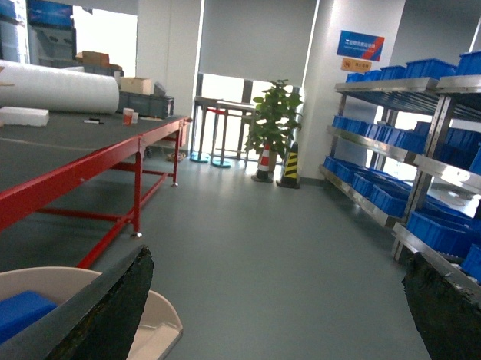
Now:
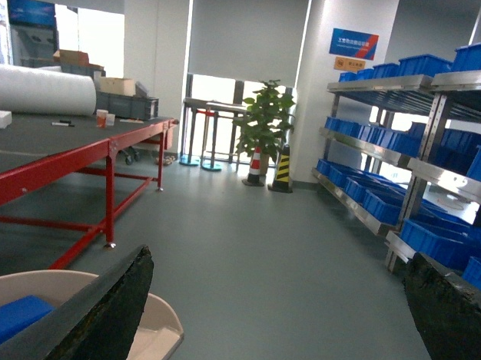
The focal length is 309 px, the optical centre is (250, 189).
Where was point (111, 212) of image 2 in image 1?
[138, 204]
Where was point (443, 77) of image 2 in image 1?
[448, 80]
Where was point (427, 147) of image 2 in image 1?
[432, 145]
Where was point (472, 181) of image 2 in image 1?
[474, 175]
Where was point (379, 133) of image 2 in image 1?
[386, 132]
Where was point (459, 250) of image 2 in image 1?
[462, 239]
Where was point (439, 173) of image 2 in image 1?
[443, 168]
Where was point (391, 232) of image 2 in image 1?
[398, 223]
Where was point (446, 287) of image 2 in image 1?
on the gripper
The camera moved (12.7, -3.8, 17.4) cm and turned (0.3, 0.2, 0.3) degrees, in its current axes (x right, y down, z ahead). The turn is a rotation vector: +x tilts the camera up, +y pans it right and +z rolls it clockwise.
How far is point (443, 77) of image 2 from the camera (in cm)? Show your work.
Same point in image 1: (448, 80)
Lens distortion: small
Without the rotation = (448, 80) rotated by (-0.3, -0.2, -0.3) degrees = (446, 81)
Parallax in y = 81 - 77 = 4 px, too small to triangulate
Estimated depth: about 190.2 cm
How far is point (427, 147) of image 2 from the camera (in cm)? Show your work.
Same point in image 1: (432, 145)
Lens distortion: small
Without the rotation = (432, 145) rotated by (-0.3, -0.2, -0.3) degrees = (430, 146)
Parallax in x = 430 - 427 = 3 px, too small to triangulate
Estimated depth: about 216.1 cm
